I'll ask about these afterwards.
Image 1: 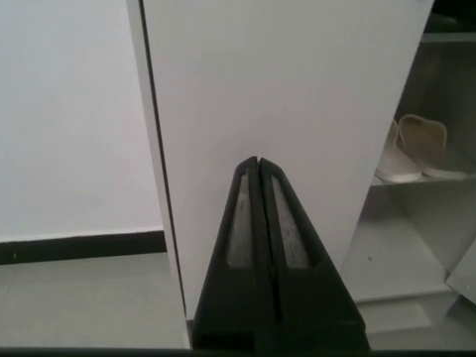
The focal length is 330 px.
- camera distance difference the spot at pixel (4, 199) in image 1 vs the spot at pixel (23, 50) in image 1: 6.0 inches
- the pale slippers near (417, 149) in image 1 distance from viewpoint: 19.9 inches
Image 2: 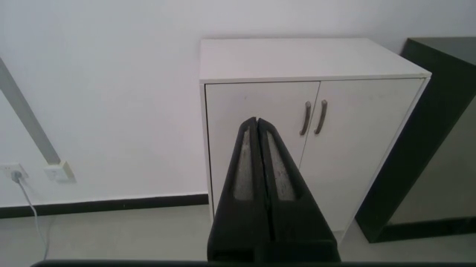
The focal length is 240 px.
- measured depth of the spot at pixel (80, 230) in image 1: 27.5 inches
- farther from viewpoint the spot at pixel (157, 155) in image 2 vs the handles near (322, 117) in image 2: The spot at pixel (157, 155) in image 2
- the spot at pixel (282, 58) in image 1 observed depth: 10.4 inches
